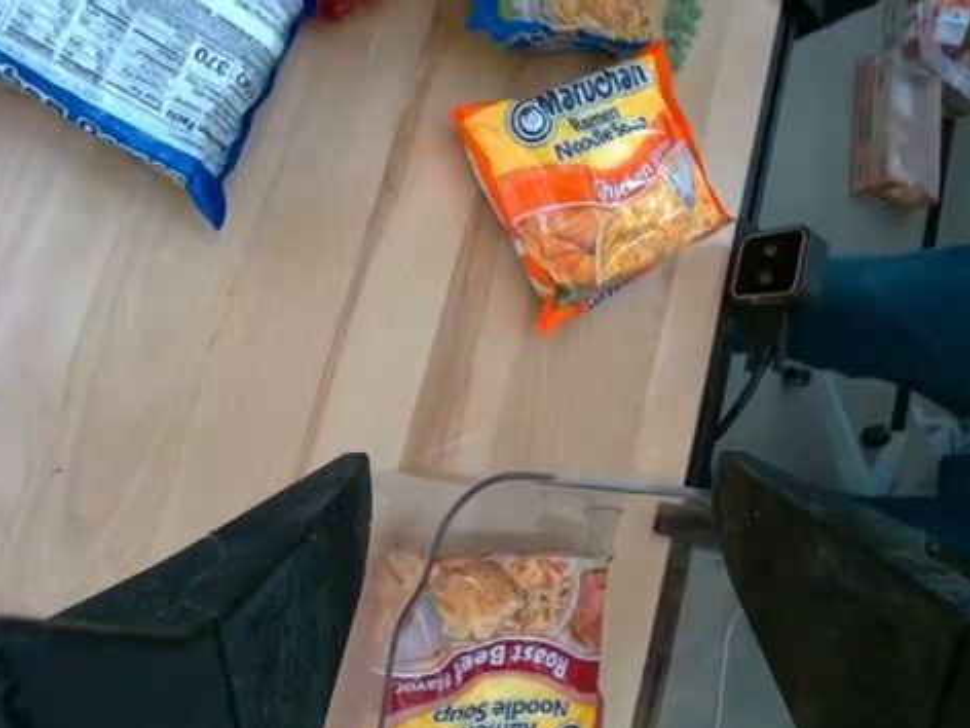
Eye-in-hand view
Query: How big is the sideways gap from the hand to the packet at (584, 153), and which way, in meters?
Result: Right: 0.037 meters.
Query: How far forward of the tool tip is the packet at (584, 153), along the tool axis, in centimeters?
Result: 24.6 centimeters.
